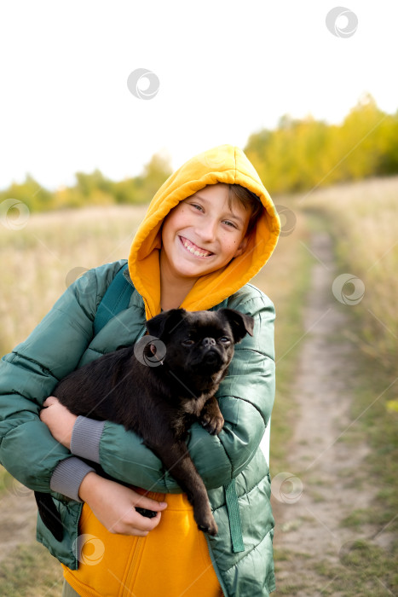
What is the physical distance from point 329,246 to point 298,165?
24999mm

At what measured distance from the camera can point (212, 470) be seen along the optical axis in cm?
203

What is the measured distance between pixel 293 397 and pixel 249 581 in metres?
4.53

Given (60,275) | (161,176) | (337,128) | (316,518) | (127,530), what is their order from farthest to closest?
(337,128)
(161,176)
(60,275)
(316,518)
(127,530)

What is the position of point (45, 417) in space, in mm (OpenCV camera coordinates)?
(-737, 571, 2316)

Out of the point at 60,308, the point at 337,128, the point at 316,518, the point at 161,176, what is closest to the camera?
the point at 60,308

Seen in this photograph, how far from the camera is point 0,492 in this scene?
14.6 feet

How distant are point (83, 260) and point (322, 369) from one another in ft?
15.9

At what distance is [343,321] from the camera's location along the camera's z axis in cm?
970

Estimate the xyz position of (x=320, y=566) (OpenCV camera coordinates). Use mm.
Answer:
(916, 2029, 3650)

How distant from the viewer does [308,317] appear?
970 centimetres

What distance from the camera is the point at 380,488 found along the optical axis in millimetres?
4535

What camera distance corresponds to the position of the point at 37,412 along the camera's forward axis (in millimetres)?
2314

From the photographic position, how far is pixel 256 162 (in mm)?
38344

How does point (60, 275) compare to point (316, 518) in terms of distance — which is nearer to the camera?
point (316, 518)

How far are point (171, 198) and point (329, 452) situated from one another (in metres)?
3.84

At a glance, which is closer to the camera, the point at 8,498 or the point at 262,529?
the point at 262,529

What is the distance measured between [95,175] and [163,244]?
4139 cm

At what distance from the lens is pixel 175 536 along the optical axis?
209 centimetres

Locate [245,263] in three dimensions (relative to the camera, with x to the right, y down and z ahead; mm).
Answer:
(264, -199, 2713)

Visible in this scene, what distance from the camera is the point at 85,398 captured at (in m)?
2.47

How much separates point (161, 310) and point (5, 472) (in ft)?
9.84

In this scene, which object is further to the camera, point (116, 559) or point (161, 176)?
point (161, 176)
